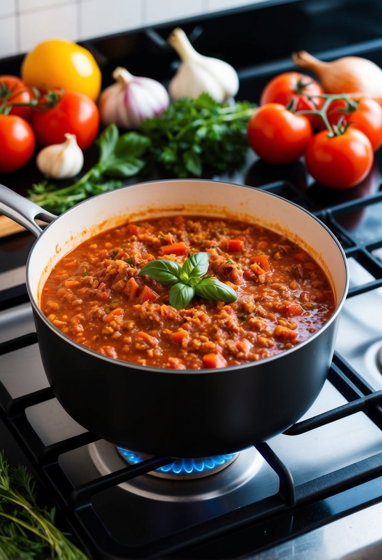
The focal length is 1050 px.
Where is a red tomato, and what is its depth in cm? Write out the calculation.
Pixel: (339, 158)
Endpoints: (306, 163), (373, 153)
Span in the image = sqrt((373 - 306)**2 + (163 - 153)**2) = 68 px
Actual span ~ 6.1 cm
Distance = focal length * actual span / span in the image = 1050 * 6.1 / 68 = 94.2 cm
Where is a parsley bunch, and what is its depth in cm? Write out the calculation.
Pixel: (199, 136)
Endpoints: (150, 142), (246, 129)
Span in the image = sqrt((246 - 150)**2 + (142 - 129)**2) = 97 px
Actual span ~ 9.1 cm
Distance = focal length * actual span / span in the image = 1050 * 9.1 / 97 = 98.5 cm
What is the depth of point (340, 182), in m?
0.96
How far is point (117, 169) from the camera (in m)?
0.97
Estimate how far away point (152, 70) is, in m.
1.12
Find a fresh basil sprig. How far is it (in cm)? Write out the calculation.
Pixel: (188, 280)
Endpoints: (142, 267), (236, 295)
Span in the image = sqrt((236 - 142)**2 + (295 - 267)**2) = 98 px
Actual span ~ 6.9 cm
Distance = focal length * actual span / span in the image = 1050 * 6.9 / 98 = 73.9 cm
